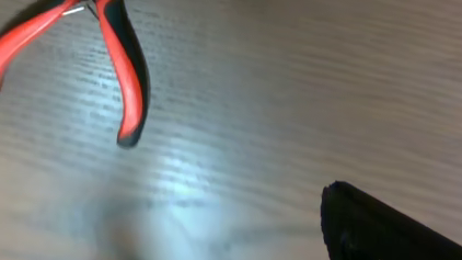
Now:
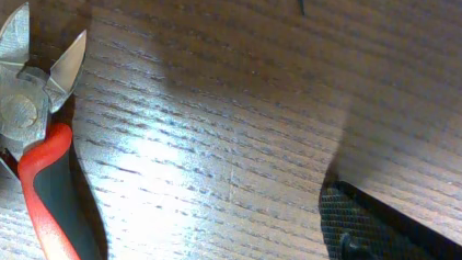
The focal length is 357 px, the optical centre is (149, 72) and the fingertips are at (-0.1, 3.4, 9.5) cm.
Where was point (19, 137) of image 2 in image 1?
out of view
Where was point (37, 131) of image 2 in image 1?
out of view
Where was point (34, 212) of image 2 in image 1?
[104, 27]
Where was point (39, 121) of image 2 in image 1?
out of view
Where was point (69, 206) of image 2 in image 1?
[121, 27]
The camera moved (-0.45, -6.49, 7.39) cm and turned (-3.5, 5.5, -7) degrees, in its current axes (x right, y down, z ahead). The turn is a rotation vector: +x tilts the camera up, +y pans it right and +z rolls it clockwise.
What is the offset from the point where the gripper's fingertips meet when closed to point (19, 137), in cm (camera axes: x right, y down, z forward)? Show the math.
Same point in image 1: out of view, so can't triangulate
Depth by eye ≈ 7.9 cm
Right of the camera = (x - centre x) · depth / focal length = (19 - 149) · 7.9 / 357 = -2.9 cm
Down from the camera = (y - centre y) · depth / focal length = (137 - 72) · 7.9 / 357 = 1.4 cm
Offset = (right, down, depth) - fingertips = (-2.9, 1.4, 7.9) - (-0.1, 3.4, 9.5) = (-2.8, -2.0, -1.6) cm
Would the fingertips close on that exact spot? no
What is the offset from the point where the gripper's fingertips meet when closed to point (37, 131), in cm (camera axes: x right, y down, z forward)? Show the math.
Same point in image 1: out of view, so can't triangulate
Depth by eye ≈ 7.8 cm
Right of the camera = (x - centre x) · depth / focal length = (37 - 149) · 7.8 / 357 = -2.4 cm
Down from the camera = (y - centre y) · depth / focal length = (131 - 72) · 7.8 / 357 = 1.3 cm
Offset = (right, down, depth) - fingertips = (-2.4, 1.3, 7.8) - (-0.1, 3.4, 9.5) = (-2.3, -2.1, -1.7) cm
Would the fingertips close on that exact spot? no
